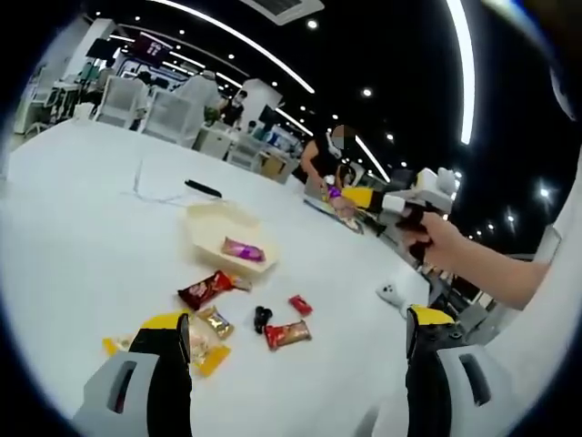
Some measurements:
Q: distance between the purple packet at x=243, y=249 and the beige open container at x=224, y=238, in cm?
5.5
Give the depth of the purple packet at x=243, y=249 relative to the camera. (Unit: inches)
13.7
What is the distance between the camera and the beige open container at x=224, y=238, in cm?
36.9
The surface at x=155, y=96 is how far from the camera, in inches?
40.8
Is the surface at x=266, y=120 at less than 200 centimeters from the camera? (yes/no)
no
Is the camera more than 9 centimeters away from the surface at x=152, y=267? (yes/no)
yes
